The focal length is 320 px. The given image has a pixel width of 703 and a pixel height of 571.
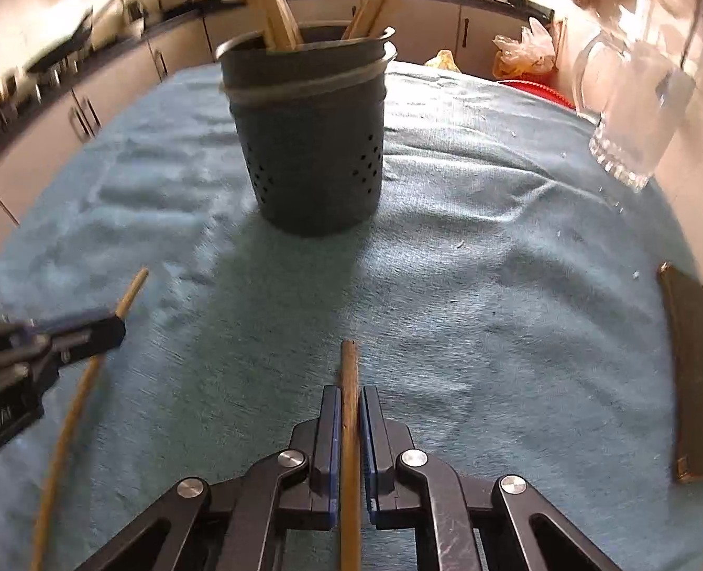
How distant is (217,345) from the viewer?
0.142 metres

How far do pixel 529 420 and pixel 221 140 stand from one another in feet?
0.961

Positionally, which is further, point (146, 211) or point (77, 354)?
point (146, 211)

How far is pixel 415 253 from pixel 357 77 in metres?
0.094

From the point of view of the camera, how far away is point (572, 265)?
0.164m

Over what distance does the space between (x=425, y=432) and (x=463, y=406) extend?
0.066 ft

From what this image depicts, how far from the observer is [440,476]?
0.221ft

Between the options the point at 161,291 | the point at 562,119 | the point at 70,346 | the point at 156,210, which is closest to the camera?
the point at 70,346

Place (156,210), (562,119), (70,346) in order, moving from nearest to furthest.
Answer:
1. (70,346)
2. (156,210)
3. (562,119)

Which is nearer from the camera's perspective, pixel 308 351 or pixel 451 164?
pixel 308 351

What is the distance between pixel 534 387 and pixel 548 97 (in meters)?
0.764

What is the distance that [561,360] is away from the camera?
134 mm

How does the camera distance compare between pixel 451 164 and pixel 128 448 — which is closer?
pixel 128 448

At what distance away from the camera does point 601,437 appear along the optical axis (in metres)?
0.110

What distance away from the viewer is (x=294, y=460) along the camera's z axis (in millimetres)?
74

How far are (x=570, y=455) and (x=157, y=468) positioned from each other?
0.622 feet

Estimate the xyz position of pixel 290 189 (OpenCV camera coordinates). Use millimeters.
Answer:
(-29, -47, 150)

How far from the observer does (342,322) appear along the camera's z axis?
14.8 centimetres

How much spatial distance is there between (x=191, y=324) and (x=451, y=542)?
14.7 centimetres

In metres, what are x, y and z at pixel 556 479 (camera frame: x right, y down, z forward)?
(0.093, 0.084, 0.102)

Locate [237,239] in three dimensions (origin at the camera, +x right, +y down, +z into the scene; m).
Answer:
(-0.066, -0.027, 0.176)

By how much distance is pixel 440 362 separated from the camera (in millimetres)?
136

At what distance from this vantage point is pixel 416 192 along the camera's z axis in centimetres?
19.4
